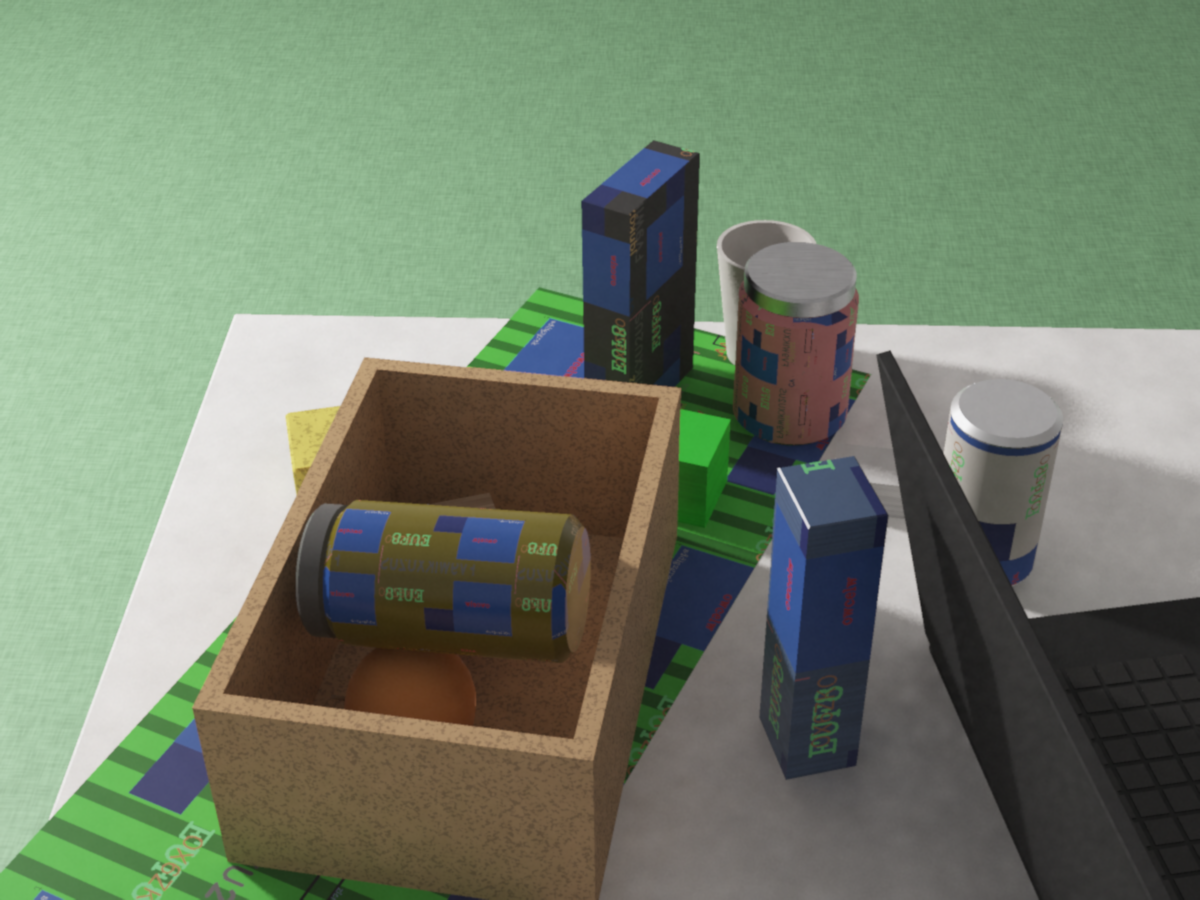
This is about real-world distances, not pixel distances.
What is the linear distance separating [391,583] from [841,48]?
244.6 centimetres

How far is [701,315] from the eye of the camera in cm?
245.1

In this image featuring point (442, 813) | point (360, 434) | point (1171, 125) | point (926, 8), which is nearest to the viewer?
point (442, 813)

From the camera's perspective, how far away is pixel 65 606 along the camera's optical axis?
6.534ft

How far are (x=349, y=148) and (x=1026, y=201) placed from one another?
1.107m

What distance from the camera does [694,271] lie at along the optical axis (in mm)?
1202

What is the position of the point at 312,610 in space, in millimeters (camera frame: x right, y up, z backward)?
(-151, -84, -896)

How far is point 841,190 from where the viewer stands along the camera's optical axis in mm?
2724

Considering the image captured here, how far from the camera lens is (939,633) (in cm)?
96.7

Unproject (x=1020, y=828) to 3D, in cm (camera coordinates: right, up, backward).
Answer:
(21.8, -19.6, -88.2)

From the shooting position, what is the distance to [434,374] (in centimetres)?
105.2

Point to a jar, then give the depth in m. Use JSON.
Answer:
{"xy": [445, 579], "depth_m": 0.875}

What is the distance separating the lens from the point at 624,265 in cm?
111.0

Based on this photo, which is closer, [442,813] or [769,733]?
[442,813]

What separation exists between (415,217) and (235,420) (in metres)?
1.495

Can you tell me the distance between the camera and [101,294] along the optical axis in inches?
98.67

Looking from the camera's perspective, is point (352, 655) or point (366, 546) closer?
point (366, 546)

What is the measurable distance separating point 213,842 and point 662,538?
12.21 inches
